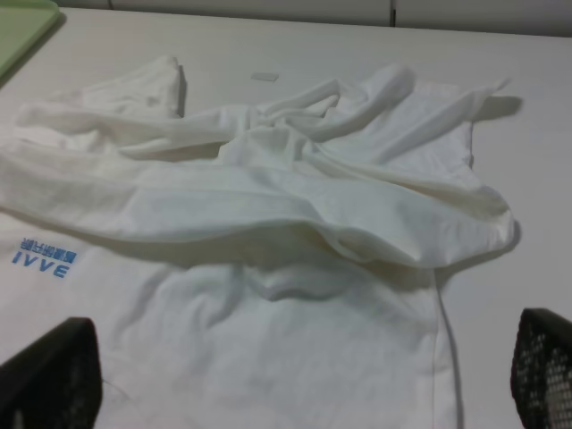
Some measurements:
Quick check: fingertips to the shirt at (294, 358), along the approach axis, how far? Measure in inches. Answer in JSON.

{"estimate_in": 8.6}

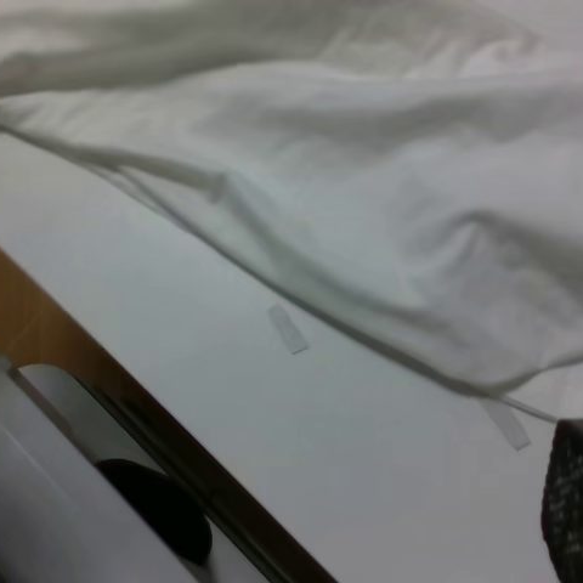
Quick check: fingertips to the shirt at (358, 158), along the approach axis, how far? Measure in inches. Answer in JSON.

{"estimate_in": 12.4}

